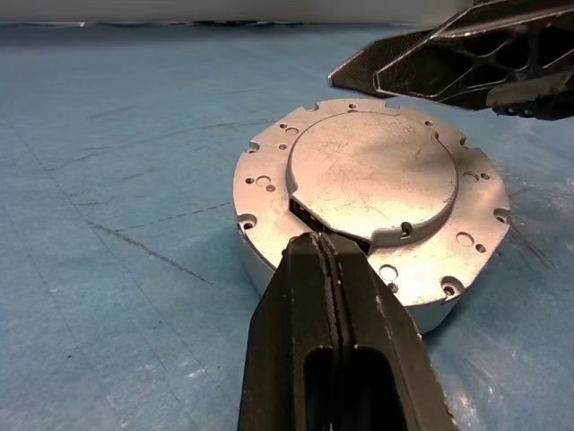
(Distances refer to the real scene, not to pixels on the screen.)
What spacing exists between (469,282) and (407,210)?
0.028m

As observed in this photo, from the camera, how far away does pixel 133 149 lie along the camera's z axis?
0.211 metres

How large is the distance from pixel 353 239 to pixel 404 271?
0.018m

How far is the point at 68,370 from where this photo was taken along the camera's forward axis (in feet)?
0.338

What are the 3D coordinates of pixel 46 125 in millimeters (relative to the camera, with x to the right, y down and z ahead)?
(-154, -60, 224)

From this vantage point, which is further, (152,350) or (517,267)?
(517,267)

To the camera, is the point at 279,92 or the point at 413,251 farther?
the point at 279,92

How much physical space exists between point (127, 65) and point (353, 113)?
0.284m

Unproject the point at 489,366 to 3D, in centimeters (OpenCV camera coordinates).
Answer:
(6.9, 5.1, 11.9)

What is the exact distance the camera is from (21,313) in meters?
0.116

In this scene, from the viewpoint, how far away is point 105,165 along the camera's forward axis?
193 millimetres

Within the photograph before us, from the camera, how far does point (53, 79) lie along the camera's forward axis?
0.288 meters

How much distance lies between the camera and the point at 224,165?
0.208m

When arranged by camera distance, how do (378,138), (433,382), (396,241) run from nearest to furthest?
(433,382)
(396,241)
(378,138)

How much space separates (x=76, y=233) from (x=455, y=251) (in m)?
0.147

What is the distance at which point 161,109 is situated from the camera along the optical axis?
0.264 m

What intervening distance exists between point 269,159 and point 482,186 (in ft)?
0.261

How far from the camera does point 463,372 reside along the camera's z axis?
11.7cm

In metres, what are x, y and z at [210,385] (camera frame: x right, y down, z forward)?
(-0.023, 0.050, 0.104)

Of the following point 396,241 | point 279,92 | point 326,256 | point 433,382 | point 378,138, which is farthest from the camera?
point 279,92

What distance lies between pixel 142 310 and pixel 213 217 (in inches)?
2.27

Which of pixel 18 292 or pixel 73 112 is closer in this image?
pixel 18 292

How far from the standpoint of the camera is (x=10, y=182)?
0.565 feet
